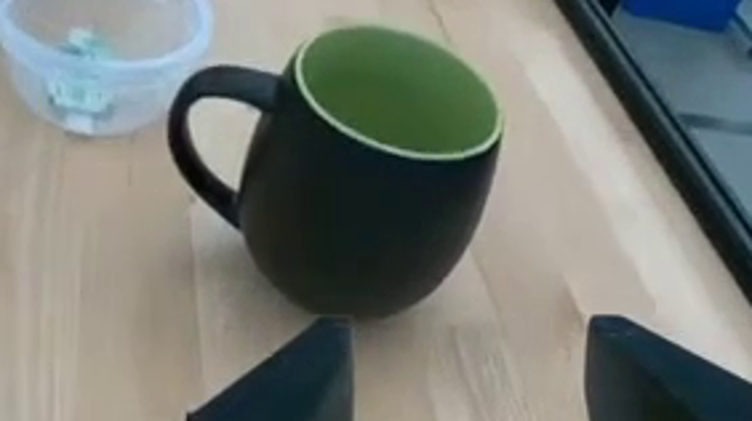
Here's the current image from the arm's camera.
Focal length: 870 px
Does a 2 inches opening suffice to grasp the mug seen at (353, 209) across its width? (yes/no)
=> No.
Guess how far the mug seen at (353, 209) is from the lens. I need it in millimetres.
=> Somewhere near 316 millimetres.
